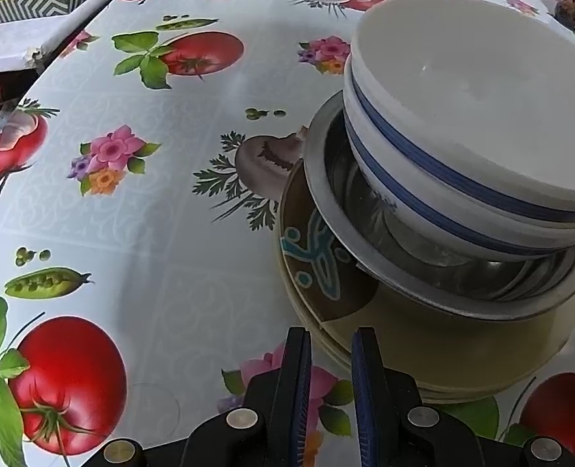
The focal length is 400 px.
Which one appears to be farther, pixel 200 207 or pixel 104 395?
pixel 200 207

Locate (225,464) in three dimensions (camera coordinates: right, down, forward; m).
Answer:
(-0.013, 0.044, 0.067)

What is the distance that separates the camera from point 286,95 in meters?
0.262

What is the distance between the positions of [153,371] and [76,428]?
0.048 metres

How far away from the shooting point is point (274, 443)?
0.076m

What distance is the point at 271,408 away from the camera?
8.6 cm

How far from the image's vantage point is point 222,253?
19.6cm

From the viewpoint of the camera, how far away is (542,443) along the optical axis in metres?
0.060

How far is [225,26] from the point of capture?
316 millimetres

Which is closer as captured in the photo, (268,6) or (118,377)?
(118,377)

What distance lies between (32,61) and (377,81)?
390 millimetres

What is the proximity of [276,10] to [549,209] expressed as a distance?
1.095 feet

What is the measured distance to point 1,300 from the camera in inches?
6.98

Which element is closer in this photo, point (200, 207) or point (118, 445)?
point (118, 445)

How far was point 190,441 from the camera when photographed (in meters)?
0.073

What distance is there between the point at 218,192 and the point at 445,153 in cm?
14.9

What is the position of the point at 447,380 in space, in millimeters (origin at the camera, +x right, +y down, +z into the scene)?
(57, 53, 129)

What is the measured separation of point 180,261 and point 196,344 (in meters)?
0.043

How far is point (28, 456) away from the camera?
0.136 m

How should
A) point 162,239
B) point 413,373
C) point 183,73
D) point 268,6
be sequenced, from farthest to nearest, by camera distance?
point 268,6
point 183,73
point 162,239
point 413,373

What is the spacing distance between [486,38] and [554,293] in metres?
0.103

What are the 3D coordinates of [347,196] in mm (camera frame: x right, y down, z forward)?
(22, -14, 144)

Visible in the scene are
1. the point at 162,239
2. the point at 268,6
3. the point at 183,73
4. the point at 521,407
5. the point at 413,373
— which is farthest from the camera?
the point at 268,6
